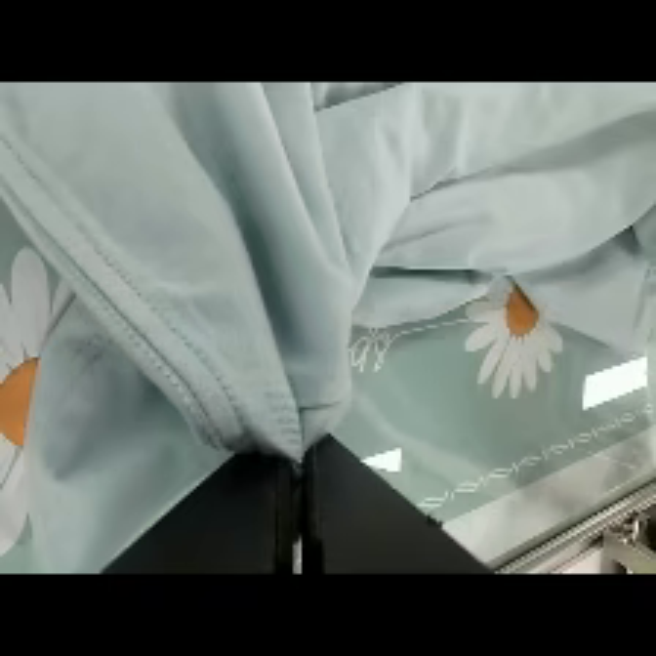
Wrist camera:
Q1. distance from camera to the spot at column 446, row 516? Roughly is fine. Tell me briefly.
A1. Roughly 0.44 m from the viewpoint.

Q2. Depth estimate for the spot at column 423, row 499, please. Roughly is fine. Answer in a sentence.
A2. Its depth is about 0.42 m.

Q3. What's nearer the camera in this picture, the spot at column 390, row 411 or the spot at column 21, row 554? Tell me briefly.
A3. The spot at column 21, row 554.

